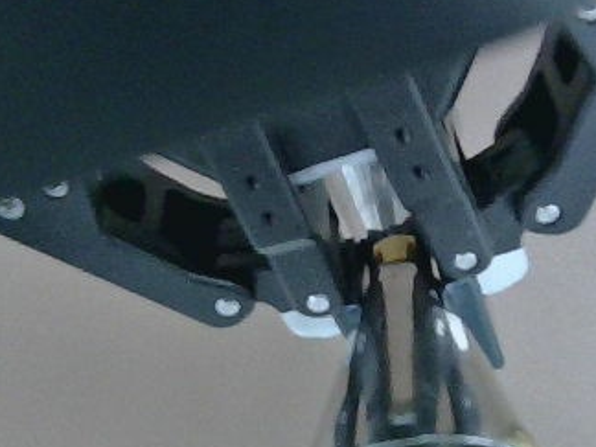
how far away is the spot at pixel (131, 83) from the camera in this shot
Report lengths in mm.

about 62mm

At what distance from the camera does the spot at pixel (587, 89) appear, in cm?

about 14.6cm

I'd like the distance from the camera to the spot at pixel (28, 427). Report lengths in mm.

about 505mm

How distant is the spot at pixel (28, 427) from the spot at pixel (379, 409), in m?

about 0.410m

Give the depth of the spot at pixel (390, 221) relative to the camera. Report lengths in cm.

about 19.7cm

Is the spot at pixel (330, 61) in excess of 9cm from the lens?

no

